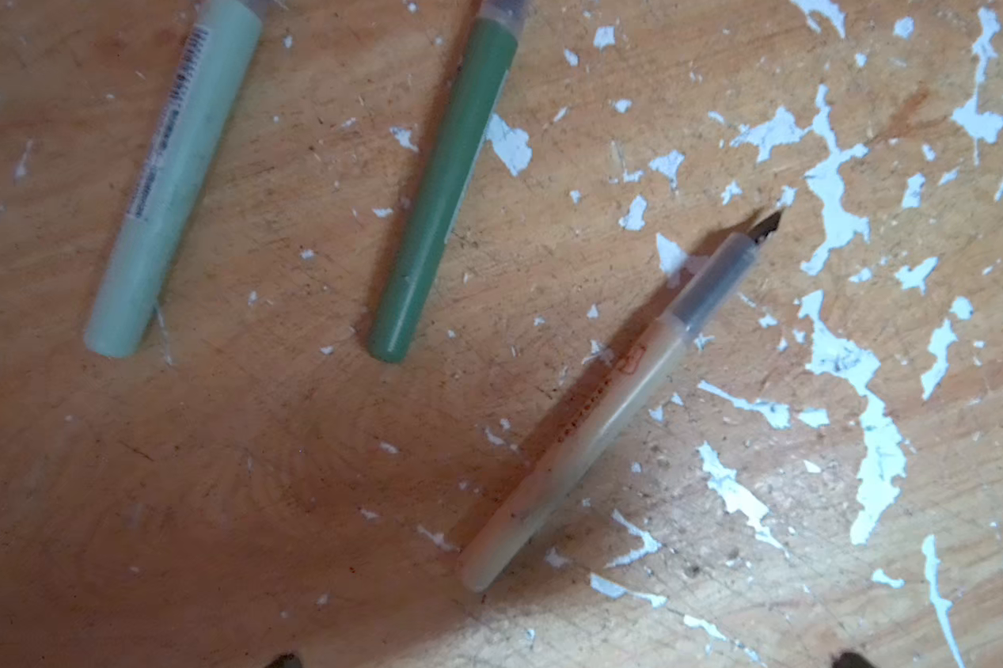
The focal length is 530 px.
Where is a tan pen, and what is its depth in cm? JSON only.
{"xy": [605, 405], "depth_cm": 13.6}
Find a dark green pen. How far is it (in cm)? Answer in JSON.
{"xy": [446, 184], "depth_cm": 12.9}
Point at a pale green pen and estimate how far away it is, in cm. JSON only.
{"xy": [173, 168], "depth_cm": 11.9}
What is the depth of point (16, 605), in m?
0.13
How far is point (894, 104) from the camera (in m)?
0.15
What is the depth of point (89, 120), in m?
0.12
